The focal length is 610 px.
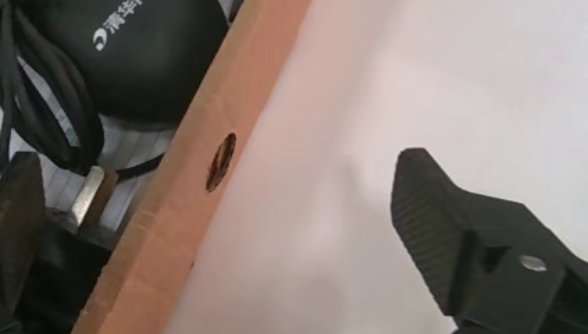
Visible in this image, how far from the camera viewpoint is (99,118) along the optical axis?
0.600 feet

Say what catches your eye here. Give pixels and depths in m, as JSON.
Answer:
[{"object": "black adapter block", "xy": [149, 34], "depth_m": 0.179}]

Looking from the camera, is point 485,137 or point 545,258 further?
point 485,137

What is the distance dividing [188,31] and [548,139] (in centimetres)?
11.7

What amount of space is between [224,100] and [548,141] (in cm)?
10.6

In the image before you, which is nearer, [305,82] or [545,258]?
[545,258]

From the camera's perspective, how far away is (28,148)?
0.653ft

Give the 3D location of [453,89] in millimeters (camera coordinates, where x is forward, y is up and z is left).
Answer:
(210, 26, -51)

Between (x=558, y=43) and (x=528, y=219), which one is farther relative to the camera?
(x=558, y=43)

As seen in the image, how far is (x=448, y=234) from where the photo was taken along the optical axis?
129 millimetres

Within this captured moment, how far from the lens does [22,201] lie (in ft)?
0.417

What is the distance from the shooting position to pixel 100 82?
7.02 inches

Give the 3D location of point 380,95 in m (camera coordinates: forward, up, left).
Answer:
(0.209, 0.024, -0.028)

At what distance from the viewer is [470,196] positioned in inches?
5.26

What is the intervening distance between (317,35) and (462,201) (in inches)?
4.04

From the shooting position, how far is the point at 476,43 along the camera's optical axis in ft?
0.700

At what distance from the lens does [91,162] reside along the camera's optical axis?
0.610ft

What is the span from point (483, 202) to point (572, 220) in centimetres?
7.9
